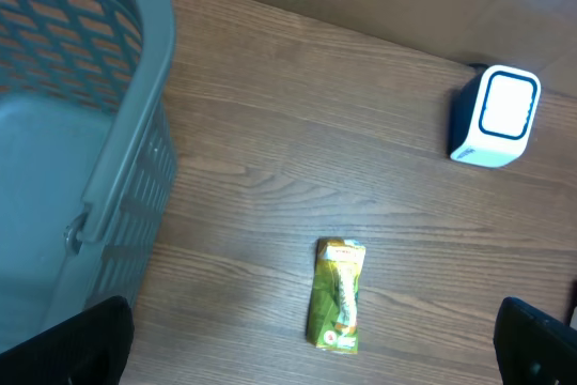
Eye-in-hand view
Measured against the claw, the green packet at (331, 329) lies right.
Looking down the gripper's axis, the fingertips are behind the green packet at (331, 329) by 23.0 cm.
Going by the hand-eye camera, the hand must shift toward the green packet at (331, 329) down.
